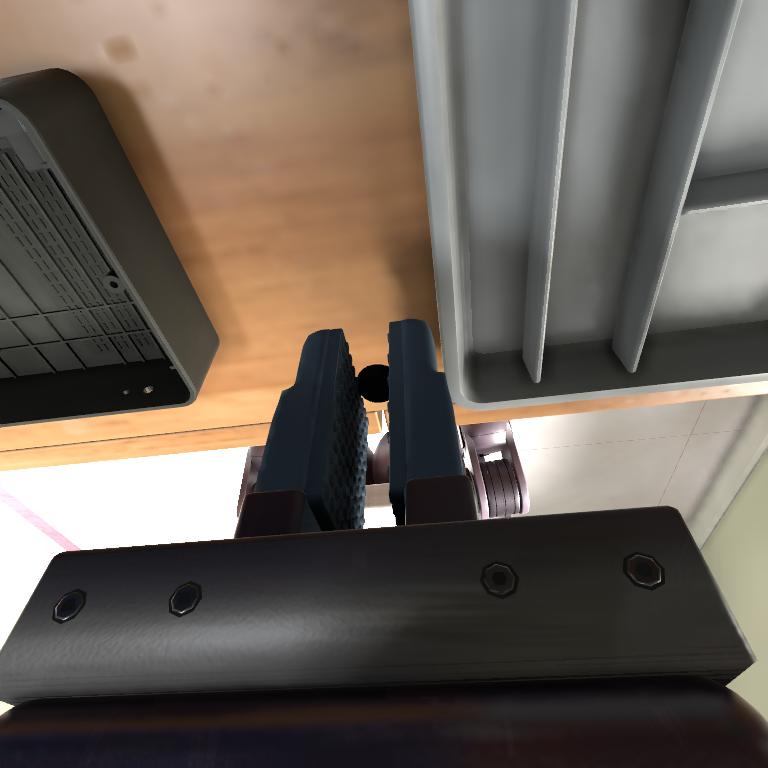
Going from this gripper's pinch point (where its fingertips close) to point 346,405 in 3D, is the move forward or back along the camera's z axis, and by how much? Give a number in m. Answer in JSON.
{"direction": "back", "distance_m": 0.022}

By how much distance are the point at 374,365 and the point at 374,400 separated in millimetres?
11

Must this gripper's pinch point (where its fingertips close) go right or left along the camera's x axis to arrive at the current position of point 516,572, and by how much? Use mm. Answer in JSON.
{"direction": "right", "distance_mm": 19}

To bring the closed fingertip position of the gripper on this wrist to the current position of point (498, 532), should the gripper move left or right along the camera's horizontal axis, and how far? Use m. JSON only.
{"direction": "right", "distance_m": 0.018}

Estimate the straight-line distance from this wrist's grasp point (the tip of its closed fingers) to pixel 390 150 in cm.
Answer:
7.5

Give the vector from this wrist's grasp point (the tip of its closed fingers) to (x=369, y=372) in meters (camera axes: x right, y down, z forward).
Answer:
(-0.002, -0.001, -0.005)

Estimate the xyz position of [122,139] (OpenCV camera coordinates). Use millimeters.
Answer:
(-83, -78, 145)

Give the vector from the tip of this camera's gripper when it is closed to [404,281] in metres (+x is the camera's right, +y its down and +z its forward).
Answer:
(0.010, -0.038, 0.048)

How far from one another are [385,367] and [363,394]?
0.033 ft

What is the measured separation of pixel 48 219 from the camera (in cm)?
16.0

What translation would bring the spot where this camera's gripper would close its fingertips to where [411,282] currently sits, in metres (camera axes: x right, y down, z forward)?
(0.013, -0.038, 0.049)

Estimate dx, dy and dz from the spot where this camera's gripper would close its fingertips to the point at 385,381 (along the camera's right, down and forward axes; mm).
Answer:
(2, 1, -5)

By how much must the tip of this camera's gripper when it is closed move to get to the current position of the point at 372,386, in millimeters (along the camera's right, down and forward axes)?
(-1, 3, -3)

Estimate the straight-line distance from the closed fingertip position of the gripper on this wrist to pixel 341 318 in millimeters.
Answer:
68

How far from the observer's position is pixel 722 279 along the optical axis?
0.17 metres

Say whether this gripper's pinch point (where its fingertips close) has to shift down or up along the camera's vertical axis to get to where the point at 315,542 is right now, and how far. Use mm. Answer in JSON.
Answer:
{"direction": "down", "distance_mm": 25}

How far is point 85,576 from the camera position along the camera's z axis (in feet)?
0.23

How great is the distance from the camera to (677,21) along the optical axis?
0.401 ft

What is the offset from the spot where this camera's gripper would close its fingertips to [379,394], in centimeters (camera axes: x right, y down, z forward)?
(0.1, 0.5, -0.1)
